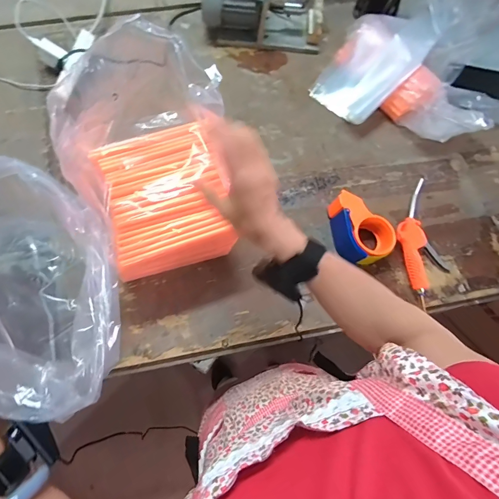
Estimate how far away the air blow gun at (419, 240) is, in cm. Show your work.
Edges: (421, 177), (426, 311)
True span ≈ 27.2 cm
Span in pixels = √((426 - 421)² + (311 - 177)²) = 134 px
Focal length ≈ 320 px
Depth = focal length × true span / span in pixels = 320 × 27.2 / 134 = 65.0 cm
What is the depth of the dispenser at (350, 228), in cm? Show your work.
Edges: (328, 205), (387, 255)
True span ≈ 15.5 cm
Span in pixels = √((387 - 328)² + (255 - 205)²) = 77 px
Depth = focal length × true span / span in pixels = 320 × 15.5 / 77 = 64.4 cm
